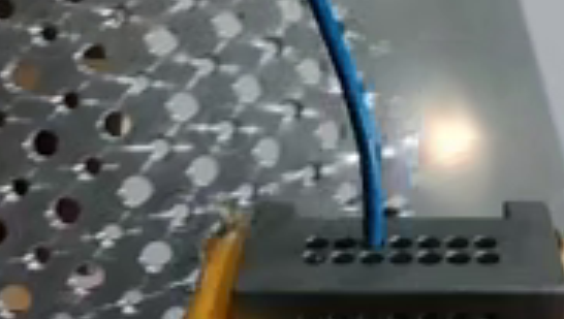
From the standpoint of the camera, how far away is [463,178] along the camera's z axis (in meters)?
0.288

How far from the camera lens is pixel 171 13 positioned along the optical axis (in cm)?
27.6

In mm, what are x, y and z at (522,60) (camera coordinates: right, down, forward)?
(76, -32, 291)

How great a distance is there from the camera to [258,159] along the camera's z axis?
0.917 ft

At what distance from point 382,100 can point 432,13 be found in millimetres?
32

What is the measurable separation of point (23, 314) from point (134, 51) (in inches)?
3.14

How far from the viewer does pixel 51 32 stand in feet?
0.895

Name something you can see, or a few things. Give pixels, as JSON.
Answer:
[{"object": "blue cable", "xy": [320, 7]}, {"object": "black connector", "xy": [401, 277]}]

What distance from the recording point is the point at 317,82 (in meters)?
0.282

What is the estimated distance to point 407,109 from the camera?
0.286 metres

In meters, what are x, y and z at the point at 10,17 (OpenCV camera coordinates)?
(-0.075, -0.040, 0.270)

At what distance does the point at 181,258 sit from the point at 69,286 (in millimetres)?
31

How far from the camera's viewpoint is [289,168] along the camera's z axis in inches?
11.04

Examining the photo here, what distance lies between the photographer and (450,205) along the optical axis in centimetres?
28.7

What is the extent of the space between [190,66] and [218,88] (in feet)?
0.033
